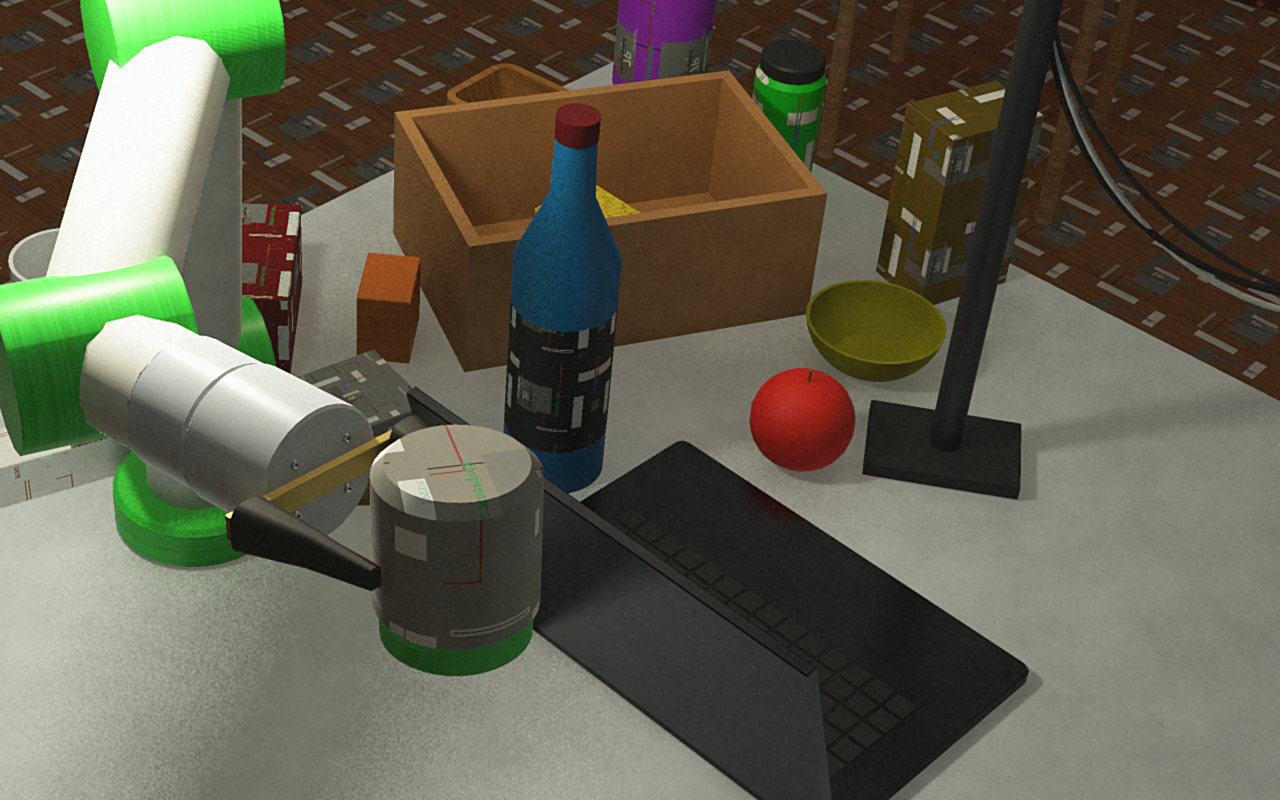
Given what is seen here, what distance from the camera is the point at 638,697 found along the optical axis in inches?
53.91

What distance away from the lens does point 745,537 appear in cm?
150.9

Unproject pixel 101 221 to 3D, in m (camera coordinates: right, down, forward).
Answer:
(-0.286, -0.095, 1.115)

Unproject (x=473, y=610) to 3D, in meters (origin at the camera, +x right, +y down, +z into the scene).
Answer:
(-0.075, 0.095, 0.943)

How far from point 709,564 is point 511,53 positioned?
2345mm

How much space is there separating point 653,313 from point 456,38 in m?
2.14

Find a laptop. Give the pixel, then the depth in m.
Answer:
(731,669), 1.216 m

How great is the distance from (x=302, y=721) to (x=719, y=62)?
2537 millimetres

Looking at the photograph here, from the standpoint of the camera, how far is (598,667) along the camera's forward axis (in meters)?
1.39

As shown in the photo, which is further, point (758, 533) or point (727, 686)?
point (758, 533)

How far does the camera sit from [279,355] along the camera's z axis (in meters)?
1.61

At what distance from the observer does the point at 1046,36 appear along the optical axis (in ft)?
4.53

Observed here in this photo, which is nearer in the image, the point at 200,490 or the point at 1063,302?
the point at 200,490

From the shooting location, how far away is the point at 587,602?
1319 millimetres

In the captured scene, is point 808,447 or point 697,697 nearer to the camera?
point 697,697

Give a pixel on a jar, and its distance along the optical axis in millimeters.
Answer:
(456, 548), 924 millimeters

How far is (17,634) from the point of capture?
1.39 meters

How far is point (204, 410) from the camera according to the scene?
1017 millimetres

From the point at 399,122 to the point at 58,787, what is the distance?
64.5 cm
